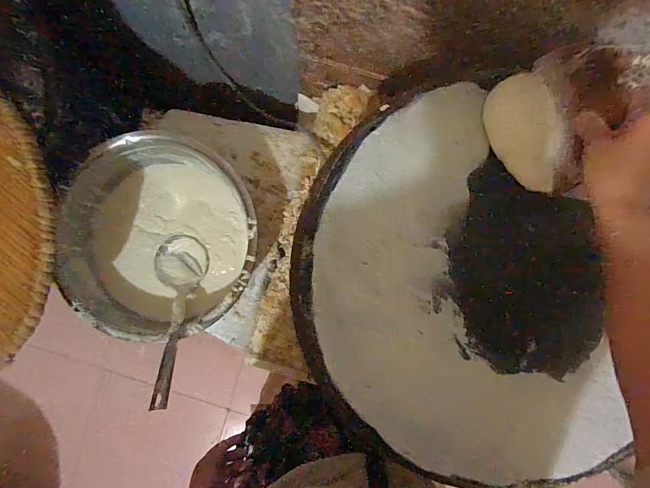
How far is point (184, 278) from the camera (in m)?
0.64
